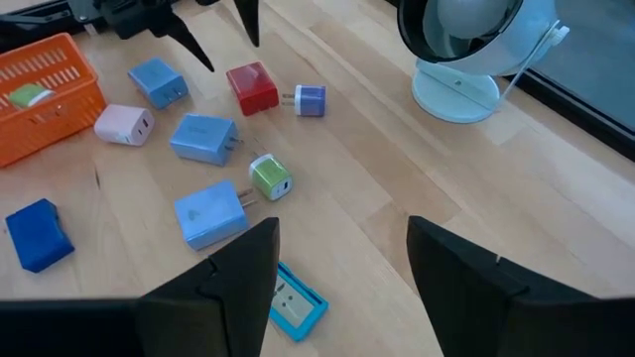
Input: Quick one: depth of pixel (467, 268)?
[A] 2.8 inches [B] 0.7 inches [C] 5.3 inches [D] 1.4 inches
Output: [A] 2.8 inches
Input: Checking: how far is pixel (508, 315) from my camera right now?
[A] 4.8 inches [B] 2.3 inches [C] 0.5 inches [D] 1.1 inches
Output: [B] 2.3 inches
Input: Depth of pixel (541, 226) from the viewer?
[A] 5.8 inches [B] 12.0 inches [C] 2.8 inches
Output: [B] 12.0 inches
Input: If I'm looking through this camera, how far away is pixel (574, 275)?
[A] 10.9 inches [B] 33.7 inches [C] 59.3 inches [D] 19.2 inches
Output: [A] 10.9 inches
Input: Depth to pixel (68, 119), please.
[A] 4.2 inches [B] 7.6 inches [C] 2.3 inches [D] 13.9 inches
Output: [D] 13.9 inches
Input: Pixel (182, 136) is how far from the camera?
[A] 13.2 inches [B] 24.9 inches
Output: [A] 13.2 inches
